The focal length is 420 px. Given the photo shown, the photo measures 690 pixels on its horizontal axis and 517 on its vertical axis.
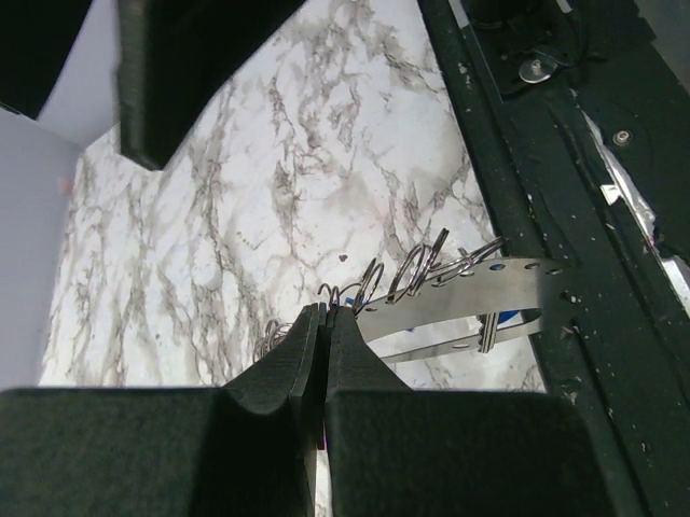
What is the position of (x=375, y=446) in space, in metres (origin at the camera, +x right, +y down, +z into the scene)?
(0.002, 0.014, 0.032)

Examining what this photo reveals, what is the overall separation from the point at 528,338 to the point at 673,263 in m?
0.10

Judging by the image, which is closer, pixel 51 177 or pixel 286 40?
pixel 286 40

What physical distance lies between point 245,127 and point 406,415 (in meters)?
0.58

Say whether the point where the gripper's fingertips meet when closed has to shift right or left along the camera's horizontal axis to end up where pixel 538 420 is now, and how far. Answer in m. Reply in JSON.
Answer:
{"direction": "right", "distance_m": 0.022}

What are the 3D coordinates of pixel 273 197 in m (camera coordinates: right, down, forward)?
(-0.087, -0.077, 0.489)

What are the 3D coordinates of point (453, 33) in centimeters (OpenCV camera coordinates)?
(10.7, -23.6, 43.0)

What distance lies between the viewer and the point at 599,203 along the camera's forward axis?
304 millimetres

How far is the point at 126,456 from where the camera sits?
0.103ft

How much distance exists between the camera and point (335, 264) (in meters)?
0.41

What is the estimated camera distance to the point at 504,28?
0.39 metres

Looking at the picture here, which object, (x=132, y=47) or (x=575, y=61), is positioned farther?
(x=575, y=61)

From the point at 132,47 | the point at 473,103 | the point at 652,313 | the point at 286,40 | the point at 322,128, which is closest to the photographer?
the point at 132,47

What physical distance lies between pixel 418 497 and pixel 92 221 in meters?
0.82

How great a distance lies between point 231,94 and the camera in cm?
60.8

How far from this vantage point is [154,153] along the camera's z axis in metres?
0.11

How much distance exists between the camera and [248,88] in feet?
1.93

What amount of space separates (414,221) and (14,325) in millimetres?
663

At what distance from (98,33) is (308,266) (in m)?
0.57

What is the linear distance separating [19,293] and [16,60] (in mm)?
721

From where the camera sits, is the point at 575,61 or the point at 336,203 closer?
the point at 575,61

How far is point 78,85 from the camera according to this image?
740 millimetres

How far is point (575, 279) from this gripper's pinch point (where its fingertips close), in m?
0.23

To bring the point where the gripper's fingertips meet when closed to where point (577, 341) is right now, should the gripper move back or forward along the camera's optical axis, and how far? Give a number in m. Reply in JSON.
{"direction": "forward", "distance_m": 0.138}

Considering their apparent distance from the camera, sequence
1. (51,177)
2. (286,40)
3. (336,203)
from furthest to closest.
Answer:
1. (51,177)
2. (286,40)
3. (336,203)

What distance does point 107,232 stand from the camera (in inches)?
26.66

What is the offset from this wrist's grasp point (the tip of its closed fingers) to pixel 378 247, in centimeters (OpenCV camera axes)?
(3.5, -3.4, 24.2)
